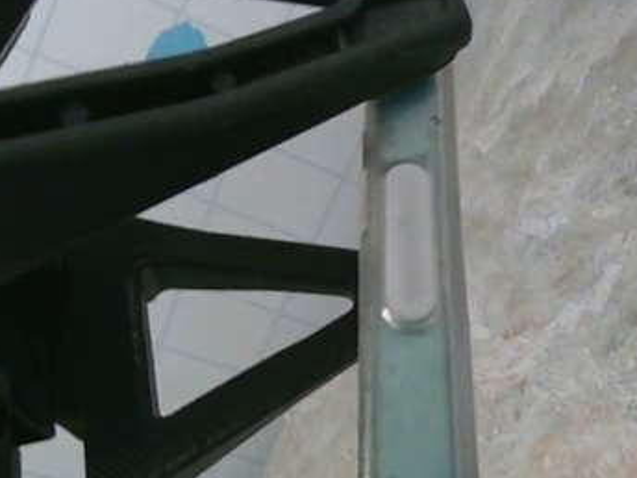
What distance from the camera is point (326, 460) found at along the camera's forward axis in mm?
504

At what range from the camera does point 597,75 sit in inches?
14.07

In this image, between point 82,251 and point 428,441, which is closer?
point 428,441

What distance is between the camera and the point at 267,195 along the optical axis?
64.9 cm

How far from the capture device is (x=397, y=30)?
88 millimetres

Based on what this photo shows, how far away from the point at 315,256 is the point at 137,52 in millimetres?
492

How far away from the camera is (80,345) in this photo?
0.157 m

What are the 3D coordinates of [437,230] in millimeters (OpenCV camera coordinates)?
(13, -1, 79)

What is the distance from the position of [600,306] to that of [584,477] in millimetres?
69

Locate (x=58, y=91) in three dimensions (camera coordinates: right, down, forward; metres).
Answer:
(-0.023, -0.013, 0.068)

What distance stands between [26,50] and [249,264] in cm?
50.2

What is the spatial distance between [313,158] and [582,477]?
0.436 metres

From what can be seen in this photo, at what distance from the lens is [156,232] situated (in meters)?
0.168

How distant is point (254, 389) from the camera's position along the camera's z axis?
0.150m

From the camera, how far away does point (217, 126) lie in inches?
2.88

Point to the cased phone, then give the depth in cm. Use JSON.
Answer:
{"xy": [419, 440], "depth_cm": 6.9}

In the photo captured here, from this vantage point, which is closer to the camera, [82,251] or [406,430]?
[406,430]

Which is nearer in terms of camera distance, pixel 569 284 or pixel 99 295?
pixel 99 295
